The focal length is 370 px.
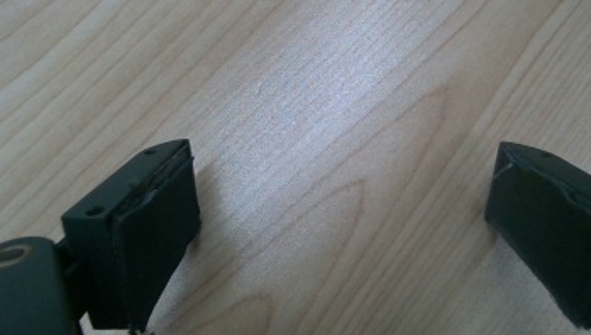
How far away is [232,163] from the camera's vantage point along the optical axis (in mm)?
107

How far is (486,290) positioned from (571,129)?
5.6cm

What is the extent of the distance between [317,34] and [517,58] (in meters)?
0.064

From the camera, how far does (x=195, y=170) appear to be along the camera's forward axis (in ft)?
0.352

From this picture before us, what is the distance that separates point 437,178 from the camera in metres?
0.103

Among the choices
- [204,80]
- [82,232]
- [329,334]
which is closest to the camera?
[82,232]

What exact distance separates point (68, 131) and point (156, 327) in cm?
6.2

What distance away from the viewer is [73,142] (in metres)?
0.111

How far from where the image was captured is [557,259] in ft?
0.209

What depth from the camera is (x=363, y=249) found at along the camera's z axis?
0.325 ft

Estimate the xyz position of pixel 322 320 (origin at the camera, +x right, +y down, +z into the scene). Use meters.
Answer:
(0.007, 0.040, 0.095)

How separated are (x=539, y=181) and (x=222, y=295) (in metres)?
0.079

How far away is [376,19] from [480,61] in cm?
3.6

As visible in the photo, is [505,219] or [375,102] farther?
[375,102]

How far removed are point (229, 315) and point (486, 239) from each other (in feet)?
0.238

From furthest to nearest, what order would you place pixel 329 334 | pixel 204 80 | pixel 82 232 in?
pixel 204 80 → pixel 329 334 → pixel 82 232

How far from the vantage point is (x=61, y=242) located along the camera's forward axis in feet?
0.238

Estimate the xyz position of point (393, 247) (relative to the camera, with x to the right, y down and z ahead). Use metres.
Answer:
(0.027, 0.022, 0.099)

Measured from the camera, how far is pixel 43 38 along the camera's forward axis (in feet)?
0.396

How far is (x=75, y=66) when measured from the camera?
0.118 m

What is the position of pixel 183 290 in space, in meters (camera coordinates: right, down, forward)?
(-0.029, 0.032, 0.099)

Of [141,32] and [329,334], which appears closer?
[329,334]

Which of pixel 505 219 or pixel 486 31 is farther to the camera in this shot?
pixel 486 31
